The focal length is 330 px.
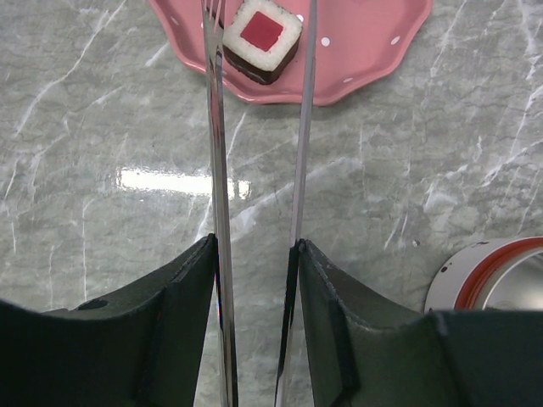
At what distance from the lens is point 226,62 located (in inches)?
9.02

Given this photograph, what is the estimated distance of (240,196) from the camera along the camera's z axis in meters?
0.233

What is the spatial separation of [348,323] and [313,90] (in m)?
0.198

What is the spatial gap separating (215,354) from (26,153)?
0.191m

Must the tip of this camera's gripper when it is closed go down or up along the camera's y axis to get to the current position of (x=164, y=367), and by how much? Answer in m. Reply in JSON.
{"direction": "down", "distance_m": 0.021}

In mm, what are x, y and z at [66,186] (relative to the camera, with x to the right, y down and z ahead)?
(-141, -14, 228)

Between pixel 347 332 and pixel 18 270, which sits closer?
pixel 347 332

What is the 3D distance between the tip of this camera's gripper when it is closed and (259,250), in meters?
0.082

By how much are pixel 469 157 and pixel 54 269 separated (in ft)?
0.998

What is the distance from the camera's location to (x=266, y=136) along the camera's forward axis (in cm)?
23.6

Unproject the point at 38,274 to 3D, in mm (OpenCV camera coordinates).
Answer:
(-157, 47, 223)

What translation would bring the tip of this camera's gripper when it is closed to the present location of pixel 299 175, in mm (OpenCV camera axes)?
(27, -39, 85)

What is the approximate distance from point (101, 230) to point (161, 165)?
6.0cm

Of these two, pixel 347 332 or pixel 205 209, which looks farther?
pixel 205 209

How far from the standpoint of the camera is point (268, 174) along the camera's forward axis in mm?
235

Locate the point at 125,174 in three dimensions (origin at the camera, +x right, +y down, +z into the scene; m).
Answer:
(-0.100, -0.022, 0.230)

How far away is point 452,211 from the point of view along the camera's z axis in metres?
0.238

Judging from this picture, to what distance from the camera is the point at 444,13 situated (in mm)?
249

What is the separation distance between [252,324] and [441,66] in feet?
0.765

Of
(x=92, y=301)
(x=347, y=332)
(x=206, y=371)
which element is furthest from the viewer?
(x=206, y=371)

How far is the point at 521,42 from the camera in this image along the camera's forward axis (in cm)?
25.0

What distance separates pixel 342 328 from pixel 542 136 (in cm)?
27.4

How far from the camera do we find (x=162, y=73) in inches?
9.29

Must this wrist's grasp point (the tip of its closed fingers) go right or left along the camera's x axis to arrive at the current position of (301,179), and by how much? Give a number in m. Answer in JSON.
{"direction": "right", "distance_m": 0.028}

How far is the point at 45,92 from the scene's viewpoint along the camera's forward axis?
0.232 meters

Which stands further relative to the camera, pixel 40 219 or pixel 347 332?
pixel 40 219

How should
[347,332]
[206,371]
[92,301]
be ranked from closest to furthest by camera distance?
[347,332], [92,301], [206,371]
